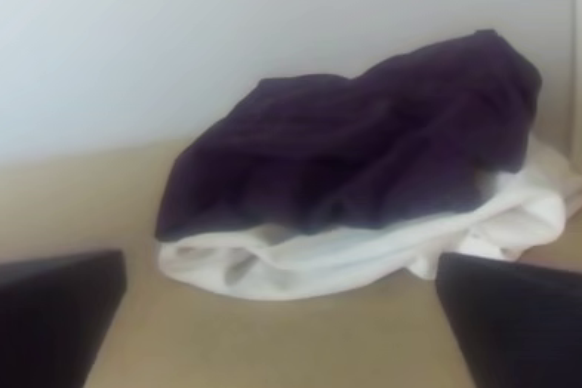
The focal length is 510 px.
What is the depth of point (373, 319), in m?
0.268
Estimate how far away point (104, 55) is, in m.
0.710
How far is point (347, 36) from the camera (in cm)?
72.9
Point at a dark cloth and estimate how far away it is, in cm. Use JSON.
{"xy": [336, 151], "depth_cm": 30.3}
